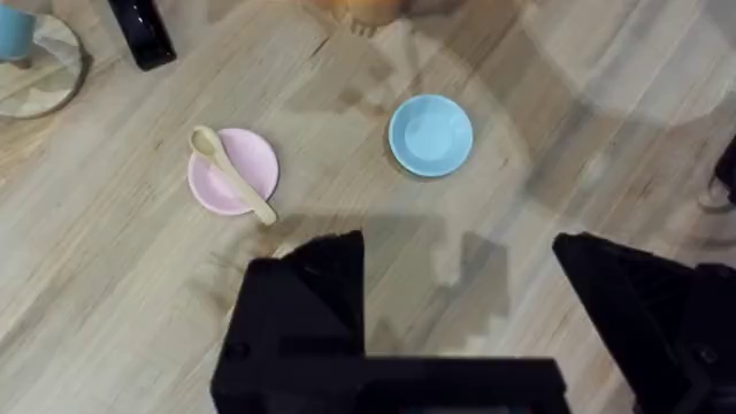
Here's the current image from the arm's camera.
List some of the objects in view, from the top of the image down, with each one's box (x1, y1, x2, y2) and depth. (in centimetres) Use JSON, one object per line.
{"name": "black plastic object", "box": [108, 0, 176, 71], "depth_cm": 37.0}
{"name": "round wooden board", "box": [0, 15, 85, 118], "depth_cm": 38.0}
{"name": "blue bowl", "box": [389, 94, 473, 177], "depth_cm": 39.8}
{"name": "wooden spoon", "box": [190, 125, 277, 225], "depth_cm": 37.3}
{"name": "pink plate", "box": [189, 129, 279, 216], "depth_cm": 38.2}
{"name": "black plastic object", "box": [714, 137, 736, 205], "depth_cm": 41.0}
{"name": "black plastic object", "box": [210, 231, 569, 414], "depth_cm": 8.8}
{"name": "black plastic object", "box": [553, 233, 736, 414], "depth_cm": 8.7}

